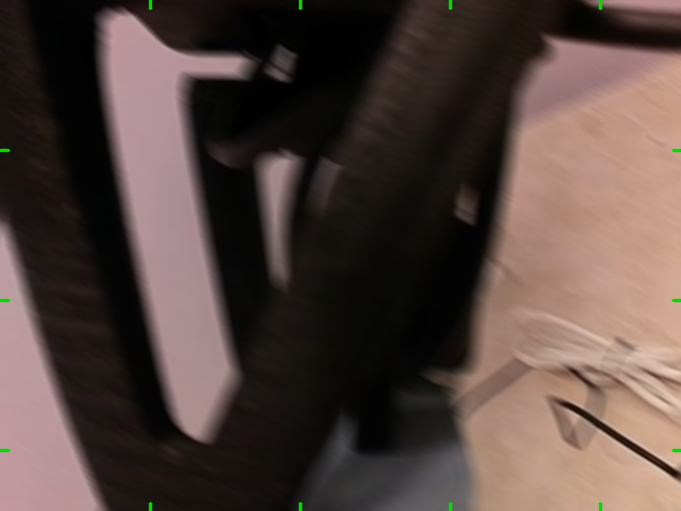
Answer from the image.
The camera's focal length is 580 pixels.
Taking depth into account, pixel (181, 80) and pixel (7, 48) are thirty-three inches apart.
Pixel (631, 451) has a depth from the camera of fourteen inches.
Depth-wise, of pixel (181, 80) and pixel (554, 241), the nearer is pixel (554, 241).
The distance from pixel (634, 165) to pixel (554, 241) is five inches.
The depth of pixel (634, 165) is twenty-one inches.
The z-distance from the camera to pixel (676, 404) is thirteen inches.
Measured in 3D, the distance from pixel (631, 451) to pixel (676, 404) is two inches.
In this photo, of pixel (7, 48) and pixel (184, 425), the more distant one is pixel (184, 425).
